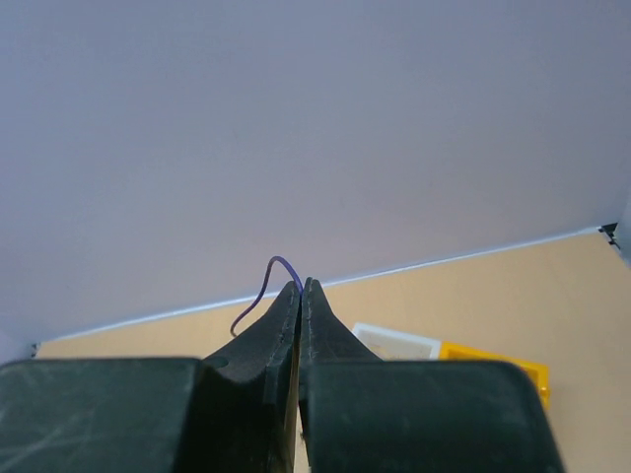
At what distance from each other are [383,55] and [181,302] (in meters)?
0.57

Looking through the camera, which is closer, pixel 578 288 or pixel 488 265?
pixel 578 288

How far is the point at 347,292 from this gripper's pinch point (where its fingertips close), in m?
0.55

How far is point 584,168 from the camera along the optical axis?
558 mm

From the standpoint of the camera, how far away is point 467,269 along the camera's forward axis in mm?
651

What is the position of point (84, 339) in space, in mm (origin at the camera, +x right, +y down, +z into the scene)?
(-481, 207, 795)

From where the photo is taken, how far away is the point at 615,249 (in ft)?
1.97

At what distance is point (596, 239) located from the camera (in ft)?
2.03

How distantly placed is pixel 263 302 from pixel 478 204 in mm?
410

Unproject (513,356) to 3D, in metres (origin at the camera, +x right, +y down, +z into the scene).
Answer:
(0.269, 0.161, 0.530)

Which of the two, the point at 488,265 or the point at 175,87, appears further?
the point at 488,265

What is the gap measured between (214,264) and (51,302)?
348 mm

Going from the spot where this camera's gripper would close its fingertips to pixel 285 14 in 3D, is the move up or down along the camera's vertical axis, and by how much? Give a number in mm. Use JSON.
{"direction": "up", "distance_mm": 255}

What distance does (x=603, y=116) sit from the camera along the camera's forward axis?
500 mm

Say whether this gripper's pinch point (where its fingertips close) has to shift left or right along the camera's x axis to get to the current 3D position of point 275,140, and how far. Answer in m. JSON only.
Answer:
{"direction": "left", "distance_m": 0.050}

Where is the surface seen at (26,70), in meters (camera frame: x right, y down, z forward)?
(-0.329, -0.191, 0.435)

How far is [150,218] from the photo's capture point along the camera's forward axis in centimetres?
60.1

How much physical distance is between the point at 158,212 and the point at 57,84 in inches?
8.27

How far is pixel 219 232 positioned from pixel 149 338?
11.32 inches

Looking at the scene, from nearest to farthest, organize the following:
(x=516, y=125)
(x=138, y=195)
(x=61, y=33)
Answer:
(x=61, y=33) < (x=516, y=125) < (x=138, y=195)

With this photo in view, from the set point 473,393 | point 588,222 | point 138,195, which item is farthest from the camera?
point 588,222

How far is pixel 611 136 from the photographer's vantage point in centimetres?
52.2

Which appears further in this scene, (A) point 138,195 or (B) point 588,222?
(B) point 588,222

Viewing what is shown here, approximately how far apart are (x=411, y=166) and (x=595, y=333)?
1.105ft

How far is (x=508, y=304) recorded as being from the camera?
1.922 ft

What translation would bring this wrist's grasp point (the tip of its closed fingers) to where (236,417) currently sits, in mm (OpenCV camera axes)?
(-4, 2, -104)

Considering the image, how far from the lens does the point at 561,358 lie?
0.51 metres
